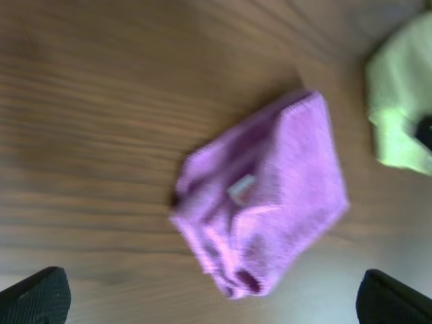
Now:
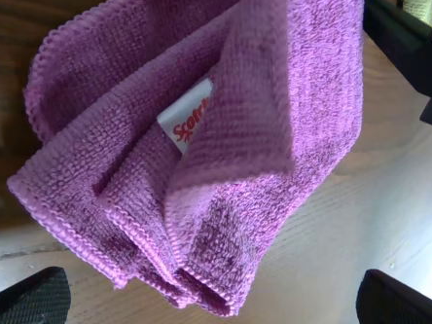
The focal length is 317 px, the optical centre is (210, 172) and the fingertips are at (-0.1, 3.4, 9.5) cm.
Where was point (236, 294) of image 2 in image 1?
[266, 280]
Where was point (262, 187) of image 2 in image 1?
[279, 230]
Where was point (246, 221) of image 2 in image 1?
[271, 247]
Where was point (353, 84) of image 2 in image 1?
[333, 177]
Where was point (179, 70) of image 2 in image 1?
[238, 171]
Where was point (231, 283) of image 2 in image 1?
[263, 274]
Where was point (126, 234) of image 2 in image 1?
[214, 242]
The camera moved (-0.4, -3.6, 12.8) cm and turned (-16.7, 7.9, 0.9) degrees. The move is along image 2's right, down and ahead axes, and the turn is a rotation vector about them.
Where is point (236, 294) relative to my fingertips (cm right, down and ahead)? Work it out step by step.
In image 1: (266, 280)
Lens distortion: small
Without the rotation = (266, 280) rotated by (16.7, -7.9, -0.9) degrees = (221, 182)
Shift in y = 182 − 294 = -112 px
Pixels from centre = 182 − 172 = 10 px
Depth = (focal length × move down − pixels from centre × move ahead) / shift = (317 × (-3.6) − 10 × 12.8) / (-112) = (-1141.2 − 128) / (-112) = -1269.2 / (-112) = 11.3 cm
Right of the camera = (x − centre x) × depth / focal length = (236 − 210) × 11.3 / 317 = 0.9 cm
Down from the camera = (y − centre y) × depth / focal length = (294 − 172) × 11.3 / 317 = 4.3 cm
Offset = (right, down, depth) − fingertips = (0.9, 4.3, 11.3) − (-0.1, 3.4, 9.5) = (1.0, 0.9, 1.8) cm
Is that point where the fingertips would close? maybe
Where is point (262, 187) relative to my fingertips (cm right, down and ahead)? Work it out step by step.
In image 1: (279, 230)
Lens distortion: small
Without the rotation = (279, 230) rotated by (16.7, -7.9, -0.9) degrees = (234, 136)
Shift in y = 136 − 187 = -51 px
Pixels from centre = 136 − 172 = -36 px
Depth = (focal length × move down − pixels from centre × move ahead) / shift = (317 × (-3.6) − (-36) × 12.8) / (-51) = (-1141.2 − (-460.8)) / (-51) = -680.4 / (-51) = 13.3 cm
Right of the camera = (x − centre x) × depth / focal length = (262 − 210) × 13.3 / 317 = 2.2 cm
Down from the camera = (y − centre y) × depth / focal length = (187 − 172) × 13.3 / 317 = 0.6 cm
Offset = (right, down, depth) − fingertips = (2.2, 0.6, 13.3) − (-0.1, 3.4, 9.5) = (2.3, -2.8, 3.8) cm
Is that point where the fingertips would close? no
